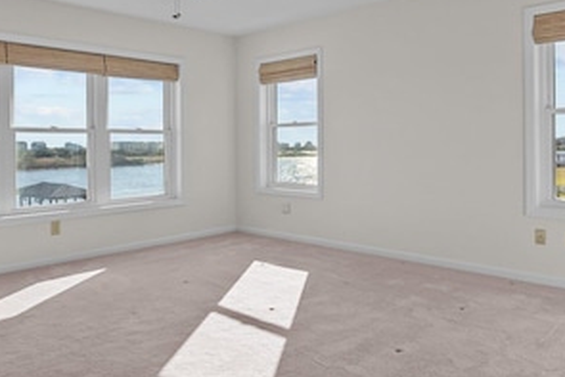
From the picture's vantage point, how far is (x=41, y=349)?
298cm

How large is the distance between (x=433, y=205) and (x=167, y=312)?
2552mm

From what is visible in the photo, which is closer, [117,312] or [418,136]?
[117,312]

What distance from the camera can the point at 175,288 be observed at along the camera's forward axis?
13.8 ft

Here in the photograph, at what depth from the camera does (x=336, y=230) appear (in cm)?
573

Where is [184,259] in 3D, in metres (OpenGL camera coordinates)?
(-0.93, -0.66, -5.16)

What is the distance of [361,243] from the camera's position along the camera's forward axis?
18.0ft

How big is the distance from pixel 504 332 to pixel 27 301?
316 cm

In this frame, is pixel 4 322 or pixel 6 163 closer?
pixel 4 322

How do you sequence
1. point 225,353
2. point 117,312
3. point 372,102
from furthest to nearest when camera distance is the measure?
point 372,102, point 117,312, point 225,353

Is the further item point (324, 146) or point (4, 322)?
point (324, 146)

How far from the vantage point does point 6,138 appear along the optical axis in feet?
15.5

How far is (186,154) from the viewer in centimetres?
614

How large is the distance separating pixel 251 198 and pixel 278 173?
0.47 meters

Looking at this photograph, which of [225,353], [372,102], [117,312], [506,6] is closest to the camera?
[225,353]

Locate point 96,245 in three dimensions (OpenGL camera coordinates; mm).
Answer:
(-1844, -555, -5360)

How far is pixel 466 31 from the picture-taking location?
4.53 metres

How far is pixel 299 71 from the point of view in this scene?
5898 millimetres

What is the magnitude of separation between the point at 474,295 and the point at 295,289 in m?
1.28

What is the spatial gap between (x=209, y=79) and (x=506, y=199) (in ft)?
11.7

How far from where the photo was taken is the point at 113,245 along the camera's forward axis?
549cm

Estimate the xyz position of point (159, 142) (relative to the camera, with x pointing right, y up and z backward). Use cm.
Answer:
(-139, 53, -605)

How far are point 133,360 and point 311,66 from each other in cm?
384
